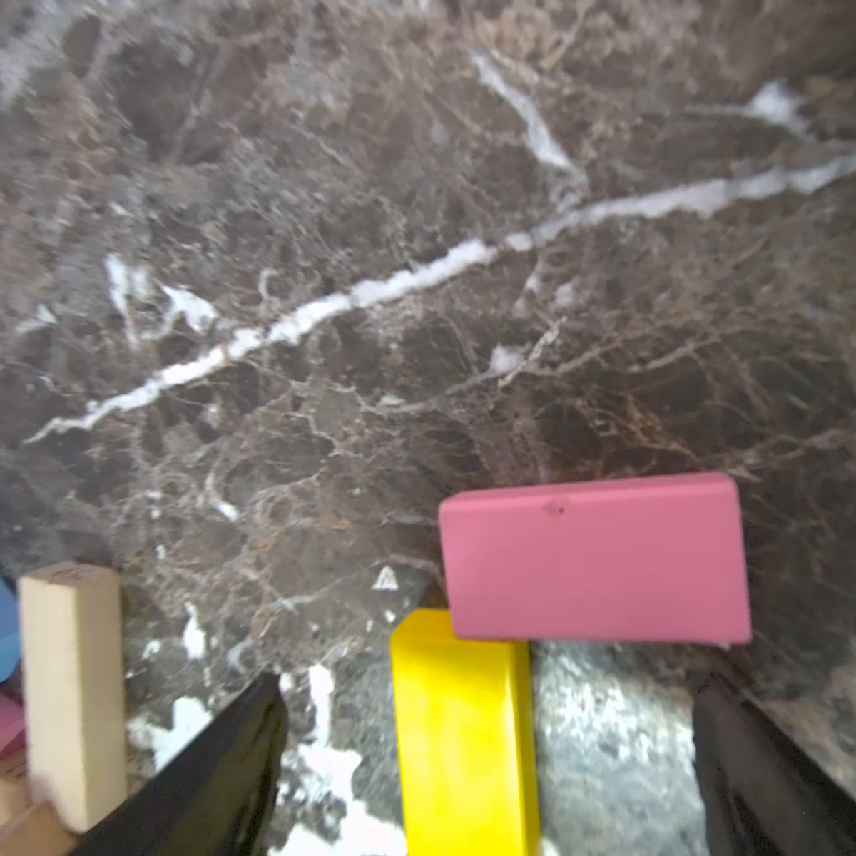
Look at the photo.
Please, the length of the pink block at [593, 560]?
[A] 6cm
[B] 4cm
[A]
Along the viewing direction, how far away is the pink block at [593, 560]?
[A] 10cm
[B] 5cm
[A]
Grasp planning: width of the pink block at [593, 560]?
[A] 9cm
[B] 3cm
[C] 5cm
[B]
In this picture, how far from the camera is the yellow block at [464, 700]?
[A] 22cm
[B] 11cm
[B]
